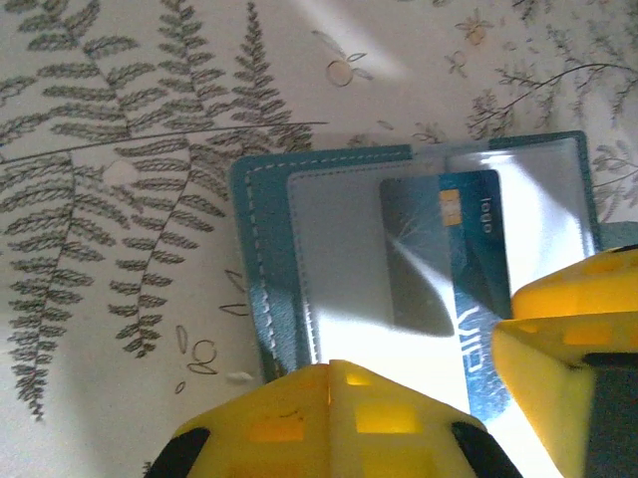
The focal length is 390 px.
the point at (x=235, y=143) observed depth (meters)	0.101
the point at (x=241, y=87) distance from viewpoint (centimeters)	10.2
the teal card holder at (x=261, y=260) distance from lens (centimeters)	9.7
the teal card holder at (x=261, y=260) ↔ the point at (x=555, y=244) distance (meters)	0.123
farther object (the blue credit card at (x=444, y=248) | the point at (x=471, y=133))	point at (x=471, y=133)
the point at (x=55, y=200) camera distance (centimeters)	8.3
